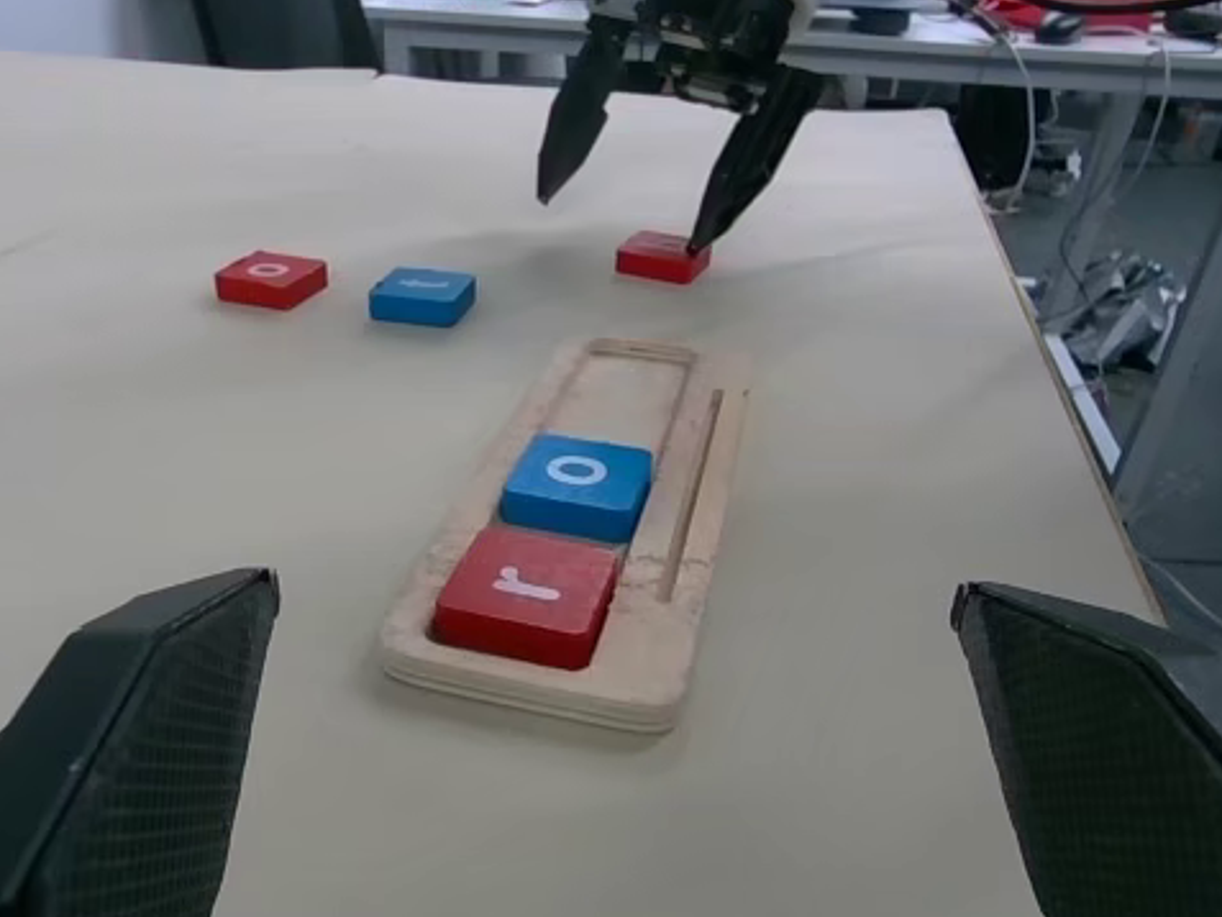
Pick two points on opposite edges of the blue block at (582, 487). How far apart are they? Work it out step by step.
Actual size ≈ 3.0 cm
Endpoints: (510, 475), (644, 498)
Size in the image = sqrt((644 - 510)^2 + (498 - 475)^2) = 136 px
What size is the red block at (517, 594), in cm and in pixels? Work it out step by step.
Actual size ≈ 3.1 cm
Endpoints: (449, 579), (607, 614)
Size in the image = sqrt((607 - 449)^2 + (614 - 579)^2) = 162 px
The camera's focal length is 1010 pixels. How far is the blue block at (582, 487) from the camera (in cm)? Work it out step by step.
Distance = focal length * actual size / size in the image = 1010 * 3.0 / 136 = 22.3 cm
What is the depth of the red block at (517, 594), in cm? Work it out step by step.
Distance = focal length * actual size / size in the image = 1010 * 3.1 / 162 = 19.3 cm
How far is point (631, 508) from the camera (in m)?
0.216
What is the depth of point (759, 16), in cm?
35.1
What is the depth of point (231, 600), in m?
0.088
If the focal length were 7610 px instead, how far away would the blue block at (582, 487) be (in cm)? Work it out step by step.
Distance = focal length * actual size / size in the image = 7610 * 3.0 / 136 = 167.9 cm
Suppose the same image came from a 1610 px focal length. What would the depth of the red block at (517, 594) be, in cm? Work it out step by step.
Distance = focal length * actual size / size in the image = 1610 * 3.1 / 162 = 30.8 cm
